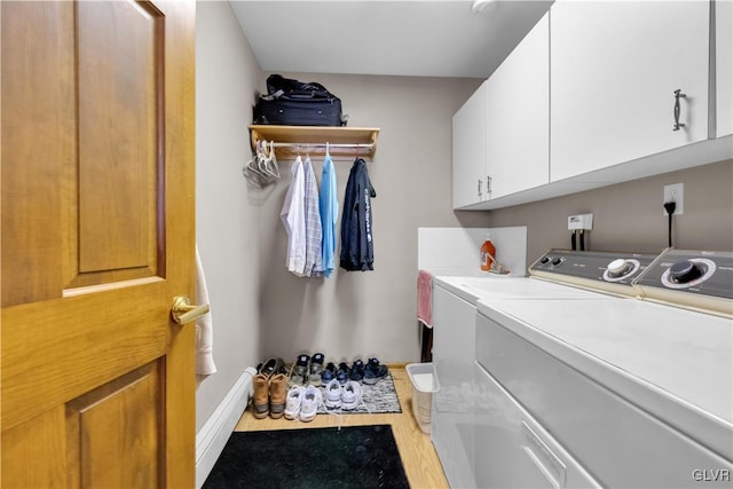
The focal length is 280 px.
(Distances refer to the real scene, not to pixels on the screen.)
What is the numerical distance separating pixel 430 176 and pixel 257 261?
1.52 metres

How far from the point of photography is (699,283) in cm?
77

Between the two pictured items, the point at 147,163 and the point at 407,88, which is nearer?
the point at 147,163

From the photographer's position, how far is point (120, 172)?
1.86ft

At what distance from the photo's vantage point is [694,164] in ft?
2.88

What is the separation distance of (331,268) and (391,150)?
1.10 m

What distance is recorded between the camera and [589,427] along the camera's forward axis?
0.48 m

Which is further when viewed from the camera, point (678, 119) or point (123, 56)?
point (678, 119)

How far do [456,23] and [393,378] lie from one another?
8.03 ft

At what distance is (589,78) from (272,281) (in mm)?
2159

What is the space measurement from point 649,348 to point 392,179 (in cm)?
196

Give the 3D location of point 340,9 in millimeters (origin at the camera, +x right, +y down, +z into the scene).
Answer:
(-147, -1339, 1600)

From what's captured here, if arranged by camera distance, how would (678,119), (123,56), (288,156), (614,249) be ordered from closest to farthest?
(123,56), (678,119), (614,249), (288,156)

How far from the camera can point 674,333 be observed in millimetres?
592

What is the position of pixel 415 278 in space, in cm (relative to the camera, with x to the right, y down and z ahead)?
(41, 29, 233)

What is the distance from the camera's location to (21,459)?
0.40 metres

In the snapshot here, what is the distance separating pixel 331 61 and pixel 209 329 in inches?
79.0

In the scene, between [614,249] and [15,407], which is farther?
[614,249]

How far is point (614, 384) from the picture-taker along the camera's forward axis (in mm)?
435

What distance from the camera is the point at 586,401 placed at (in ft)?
1.60

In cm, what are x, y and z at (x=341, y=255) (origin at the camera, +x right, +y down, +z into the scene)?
(-18, 8, 203)

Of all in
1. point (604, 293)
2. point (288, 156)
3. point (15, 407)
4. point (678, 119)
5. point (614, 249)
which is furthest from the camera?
point (288, 156)

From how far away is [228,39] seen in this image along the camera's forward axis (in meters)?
1.57
